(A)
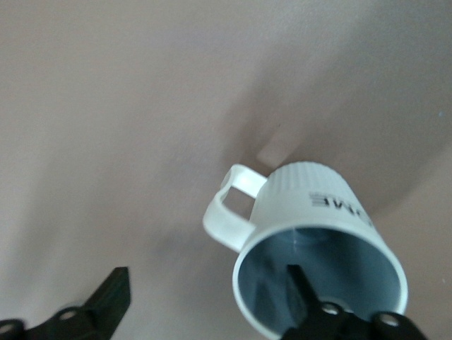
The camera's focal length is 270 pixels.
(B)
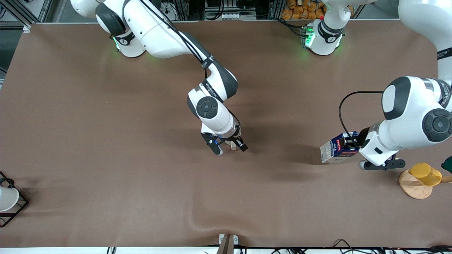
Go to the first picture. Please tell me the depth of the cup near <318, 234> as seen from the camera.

22.3 centimeters.

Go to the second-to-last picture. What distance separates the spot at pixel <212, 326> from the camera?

28.9 centimeters.

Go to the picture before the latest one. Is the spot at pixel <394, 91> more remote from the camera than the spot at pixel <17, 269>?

No.

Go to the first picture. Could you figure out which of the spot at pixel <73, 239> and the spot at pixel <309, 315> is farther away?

The spot at pixel <73, 239>.

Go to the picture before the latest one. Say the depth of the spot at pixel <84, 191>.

26.2 centimeters.

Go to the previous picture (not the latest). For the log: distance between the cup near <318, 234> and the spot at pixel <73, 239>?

24.6 centimeters.

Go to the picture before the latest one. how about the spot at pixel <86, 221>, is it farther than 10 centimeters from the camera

Yes.

